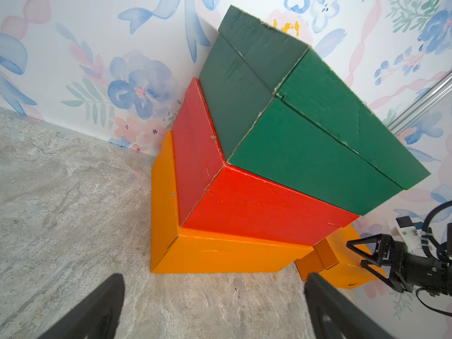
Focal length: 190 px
How far am I from the orange shoebox near 185,251, measured at the fingertips?
Answer:
21.0 cm
Along the tool's pointing axis, how far past the tip is the red shoebox near 230,201?
Answer:
14.2 cm
What lateral correction lines the TCP up with the red shoebox near 230,201?
Answer:
right by 1.8 cm
